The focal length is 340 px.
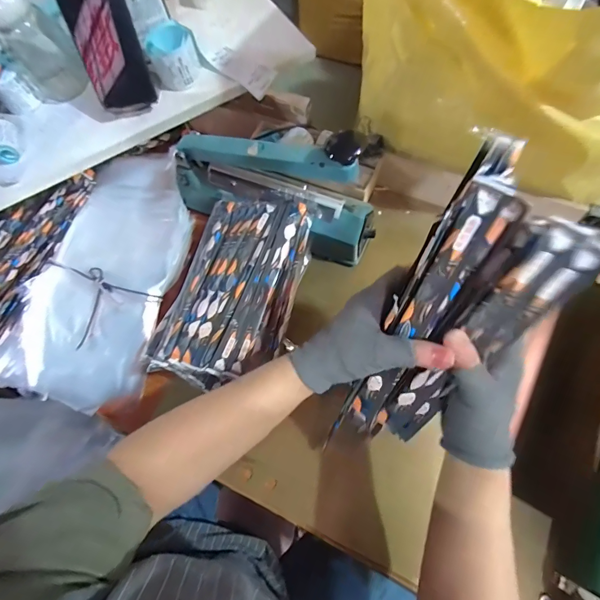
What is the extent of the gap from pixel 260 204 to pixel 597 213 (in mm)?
444

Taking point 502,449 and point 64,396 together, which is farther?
point 64,396

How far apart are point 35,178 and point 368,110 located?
483 millimetres

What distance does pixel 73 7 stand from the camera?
16.18 inches

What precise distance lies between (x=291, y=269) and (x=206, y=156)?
0.699ft

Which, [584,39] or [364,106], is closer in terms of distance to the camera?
[584,39]

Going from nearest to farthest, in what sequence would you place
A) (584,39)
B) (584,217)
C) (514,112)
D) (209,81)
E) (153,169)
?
(584,39), (514,112), (584,217), (209,81), (153,169)

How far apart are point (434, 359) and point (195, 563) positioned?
24.0 cm

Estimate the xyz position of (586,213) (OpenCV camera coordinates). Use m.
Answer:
(0.382, -0.115, 0.455)

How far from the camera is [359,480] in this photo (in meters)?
0.42

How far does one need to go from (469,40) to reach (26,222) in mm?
637

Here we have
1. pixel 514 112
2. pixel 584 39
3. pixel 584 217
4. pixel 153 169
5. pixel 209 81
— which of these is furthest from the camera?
pixel 153 169

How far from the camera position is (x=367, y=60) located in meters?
0.44

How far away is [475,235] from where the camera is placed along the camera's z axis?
224 mm

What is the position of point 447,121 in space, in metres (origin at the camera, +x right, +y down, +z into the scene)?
(0.183, -0.223, 0.425)

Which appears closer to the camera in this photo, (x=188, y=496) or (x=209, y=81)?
(x=188, y=496)

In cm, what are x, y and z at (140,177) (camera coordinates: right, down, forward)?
(-27.7, -21.4, 59.5)

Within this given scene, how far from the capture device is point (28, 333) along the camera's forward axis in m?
0.49

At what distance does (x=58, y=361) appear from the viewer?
48.6 centimetres

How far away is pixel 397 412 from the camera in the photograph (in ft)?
1.10

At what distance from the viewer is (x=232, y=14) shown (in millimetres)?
548

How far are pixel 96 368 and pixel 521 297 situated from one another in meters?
0.52

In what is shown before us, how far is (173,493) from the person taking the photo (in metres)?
0.30
